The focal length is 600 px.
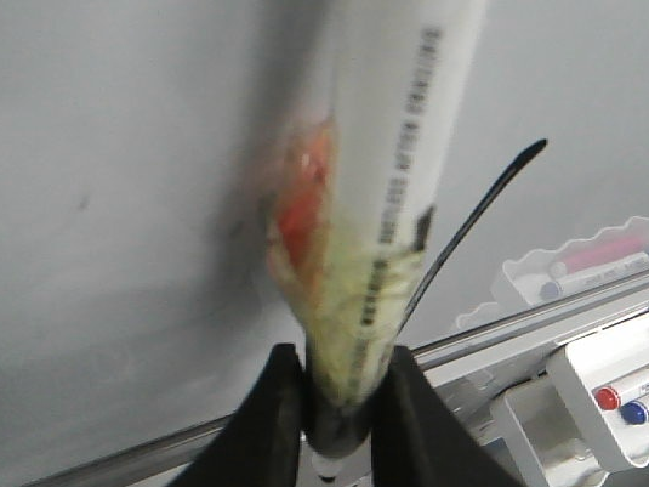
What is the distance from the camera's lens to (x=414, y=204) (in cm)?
8.0

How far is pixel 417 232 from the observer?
8.4 cm

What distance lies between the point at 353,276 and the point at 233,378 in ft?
0.313

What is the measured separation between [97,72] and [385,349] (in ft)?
0.201

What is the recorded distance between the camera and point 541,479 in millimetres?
456

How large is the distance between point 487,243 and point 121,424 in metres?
0.110

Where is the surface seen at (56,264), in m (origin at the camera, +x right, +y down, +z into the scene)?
(-0.042, 0.003, 0.095)

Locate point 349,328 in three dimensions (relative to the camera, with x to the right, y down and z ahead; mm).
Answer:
(4, 13, 95)

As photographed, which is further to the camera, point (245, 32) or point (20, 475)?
point (20, 475)

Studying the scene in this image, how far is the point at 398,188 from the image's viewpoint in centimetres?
7.8

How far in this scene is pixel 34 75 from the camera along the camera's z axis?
0.216 feet

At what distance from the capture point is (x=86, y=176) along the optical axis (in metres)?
0.082

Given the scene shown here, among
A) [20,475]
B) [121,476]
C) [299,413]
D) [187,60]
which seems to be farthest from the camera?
[121,476]

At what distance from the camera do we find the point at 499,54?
95 millimetres

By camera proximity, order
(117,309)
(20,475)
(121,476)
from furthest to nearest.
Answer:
(121,476), (20,475), (117,309)

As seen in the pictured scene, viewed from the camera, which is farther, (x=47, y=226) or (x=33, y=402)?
(x=33, y=402)

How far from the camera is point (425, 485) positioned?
71mm

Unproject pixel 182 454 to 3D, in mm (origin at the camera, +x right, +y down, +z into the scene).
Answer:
(-45, 67, 197)

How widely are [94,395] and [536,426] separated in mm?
426

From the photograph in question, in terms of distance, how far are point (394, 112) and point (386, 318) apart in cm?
3.6

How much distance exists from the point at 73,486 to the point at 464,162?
5.62 inches

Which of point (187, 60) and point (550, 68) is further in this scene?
point (550, 68)

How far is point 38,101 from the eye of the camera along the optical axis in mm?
69
